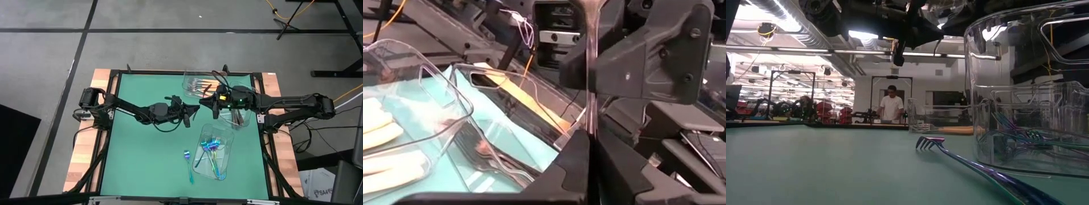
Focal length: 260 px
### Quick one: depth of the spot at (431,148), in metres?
Approximately 0.378 m.

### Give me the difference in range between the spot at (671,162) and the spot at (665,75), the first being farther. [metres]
Approximately 0.648 m.

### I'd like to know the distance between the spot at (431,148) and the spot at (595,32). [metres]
Approximately 0.337 m.

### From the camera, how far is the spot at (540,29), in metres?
Approximately 0.209 m.

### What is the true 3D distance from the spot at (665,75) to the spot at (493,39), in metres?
Approximately 2.678 m.

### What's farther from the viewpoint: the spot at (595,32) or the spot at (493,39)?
The spot at (493,39).

